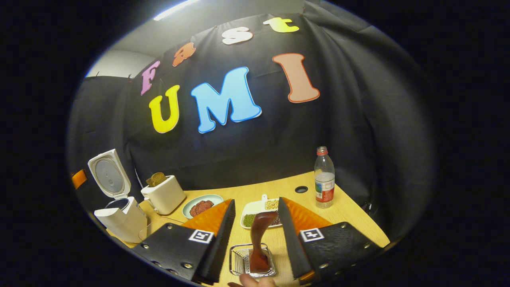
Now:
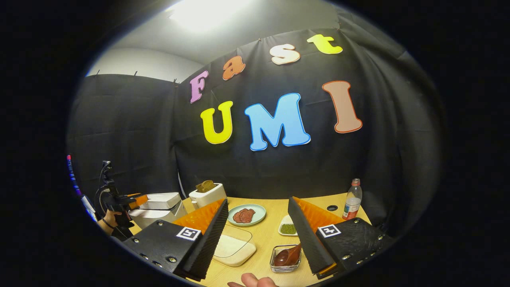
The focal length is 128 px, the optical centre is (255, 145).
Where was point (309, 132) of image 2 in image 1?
[260, 104]
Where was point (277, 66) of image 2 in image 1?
[227, 46]
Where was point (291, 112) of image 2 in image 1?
[239, 86]
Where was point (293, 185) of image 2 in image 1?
[251, 167]
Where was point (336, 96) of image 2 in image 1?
[287, 67]
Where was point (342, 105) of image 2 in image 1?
[294, 75]
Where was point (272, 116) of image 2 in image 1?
[219, 93]
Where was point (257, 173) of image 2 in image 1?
[209, 159]
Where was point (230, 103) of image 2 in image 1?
[177, 87]
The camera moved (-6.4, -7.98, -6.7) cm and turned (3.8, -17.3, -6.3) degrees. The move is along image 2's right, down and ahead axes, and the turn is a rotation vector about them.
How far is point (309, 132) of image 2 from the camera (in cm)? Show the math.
Same point in image 1: (260, 104)
Lens distortion: too large to triangulate
Depth by eye ≈ 57.9 cm
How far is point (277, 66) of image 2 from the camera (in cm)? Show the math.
Same point in image 1: (227, 46)
Lens distortion: too large to triangulate
Depth by eye ≈ 63.6 cm
